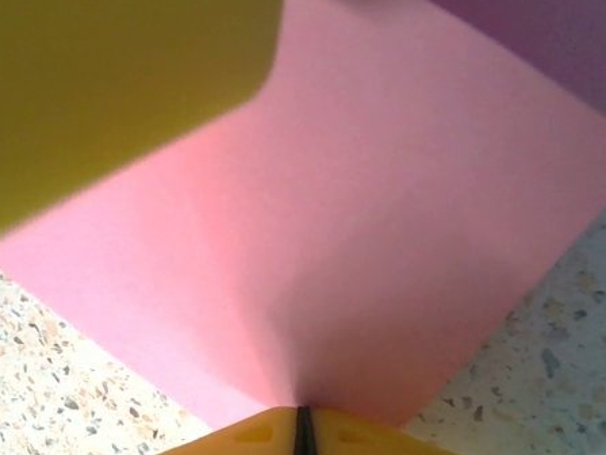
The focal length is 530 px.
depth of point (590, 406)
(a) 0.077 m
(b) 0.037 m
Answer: a
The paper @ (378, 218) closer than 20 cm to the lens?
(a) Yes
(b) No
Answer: a
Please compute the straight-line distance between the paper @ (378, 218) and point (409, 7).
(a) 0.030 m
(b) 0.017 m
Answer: a
